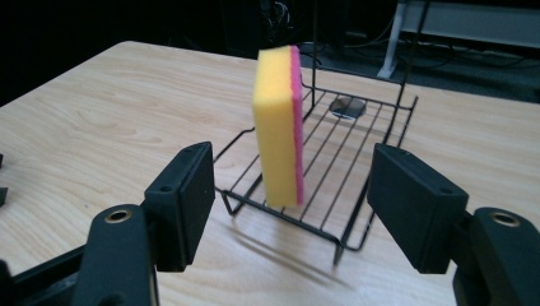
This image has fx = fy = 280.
What's farther from the viewpoint: the sponge or the rack? Answer in JSON.
Answer:
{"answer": "rack"}
Does the width of the sponge exceed 0.039 m? Answer in JSON.
Answer:
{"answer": false}
how far away is the rack at <352, 121> from the sponge at <277, 105>
[meters] Answer in JSON.
Answer:
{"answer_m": 0.220}
